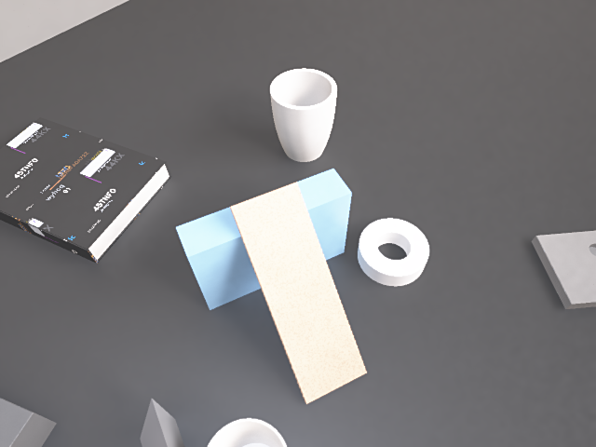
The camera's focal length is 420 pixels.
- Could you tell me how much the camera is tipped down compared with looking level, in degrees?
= 53
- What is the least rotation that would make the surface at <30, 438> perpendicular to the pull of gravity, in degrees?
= 90
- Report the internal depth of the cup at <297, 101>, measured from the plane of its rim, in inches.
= 3.2
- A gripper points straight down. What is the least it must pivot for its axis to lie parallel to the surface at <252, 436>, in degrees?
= 7
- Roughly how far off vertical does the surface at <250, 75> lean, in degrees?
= 90
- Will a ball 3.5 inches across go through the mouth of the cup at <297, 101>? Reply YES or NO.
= NO.
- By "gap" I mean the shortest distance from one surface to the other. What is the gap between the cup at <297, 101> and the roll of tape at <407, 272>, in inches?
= 4.4
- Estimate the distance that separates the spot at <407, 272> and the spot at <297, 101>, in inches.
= 9.2
